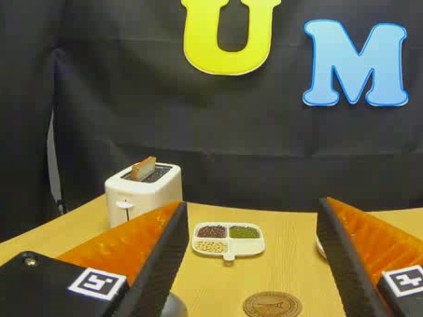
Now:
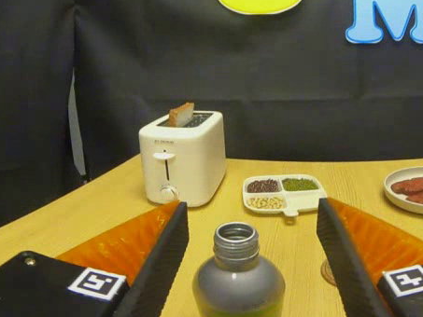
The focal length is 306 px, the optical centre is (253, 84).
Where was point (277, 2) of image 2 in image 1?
[241, 64]
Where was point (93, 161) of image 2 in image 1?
[68, 192]
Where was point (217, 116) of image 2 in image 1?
[175, 169]
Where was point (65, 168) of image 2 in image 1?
[43, 196]
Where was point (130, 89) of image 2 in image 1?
[103, 132]
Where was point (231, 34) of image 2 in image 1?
[197, 90]
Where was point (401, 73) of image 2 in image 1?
[354, 133]
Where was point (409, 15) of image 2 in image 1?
[366, 79]
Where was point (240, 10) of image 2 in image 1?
[206, 70]
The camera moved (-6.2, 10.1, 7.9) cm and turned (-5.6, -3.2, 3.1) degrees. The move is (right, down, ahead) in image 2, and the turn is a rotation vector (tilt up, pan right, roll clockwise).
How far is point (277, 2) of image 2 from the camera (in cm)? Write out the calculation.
Match in image 1: (241, 64)
Lens distortion: too large to triangulate
Depth by eye ≈ 82.9 cm
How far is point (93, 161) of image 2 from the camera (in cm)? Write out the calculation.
Match in image 1: (68, 192)
Lens distortion: too large to triangulate
Depth by eye ≈ 91.0 cm
